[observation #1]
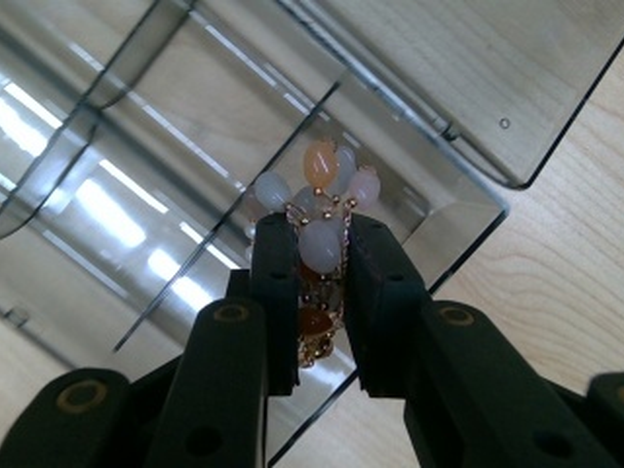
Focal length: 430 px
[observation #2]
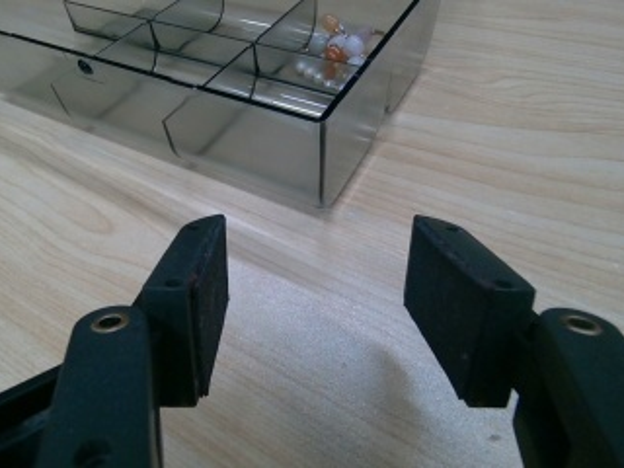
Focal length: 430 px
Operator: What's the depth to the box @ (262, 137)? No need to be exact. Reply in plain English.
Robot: I'd say 13 cm.
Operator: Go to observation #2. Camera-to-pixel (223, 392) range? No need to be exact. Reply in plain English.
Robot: The camera is 11 cm from pixel (223, 392).
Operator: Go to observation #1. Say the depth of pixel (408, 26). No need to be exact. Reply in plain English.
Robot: Close to 16 cm.
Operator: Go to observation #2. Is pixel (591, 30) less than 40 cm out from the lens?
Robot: Yes
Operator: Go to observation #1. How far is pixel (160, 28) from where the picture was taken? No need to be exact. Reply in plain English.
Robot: 15 cm from the camera.
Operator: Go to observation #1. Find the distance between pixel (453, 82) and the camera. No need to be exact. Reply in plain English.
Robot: 16 cm or so.
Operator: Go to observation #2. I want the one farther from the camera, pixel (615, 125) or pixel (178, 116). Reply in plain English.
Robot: Pixel (615, 125) is more distant.
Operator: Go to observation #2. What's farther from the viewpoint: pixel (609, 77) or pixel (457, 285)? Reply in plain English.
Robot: It would be pixel (609, 77).
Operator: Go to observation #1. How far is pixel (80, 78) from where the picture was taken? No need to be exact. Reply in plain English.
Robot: 15 cm, roughly.
